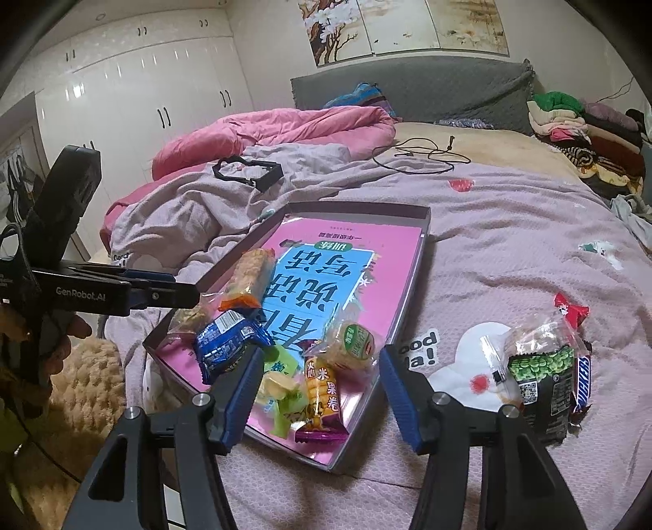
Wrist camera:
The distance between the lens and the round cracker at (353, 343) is 0.160 m.
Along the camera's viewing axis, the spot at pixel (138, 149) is 1.558 m out.
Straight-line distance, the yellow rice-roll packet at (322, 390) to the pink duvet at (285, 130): 0.995 m.
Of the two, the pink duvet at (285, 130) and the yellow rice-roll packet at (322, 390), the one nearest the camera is the yellow rice-roll packet.
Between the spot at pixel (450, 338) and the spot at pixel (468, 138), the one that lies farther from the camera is the spot at pixel (468, 138).
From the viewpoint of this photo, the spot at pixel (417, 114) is 1.521 m away.
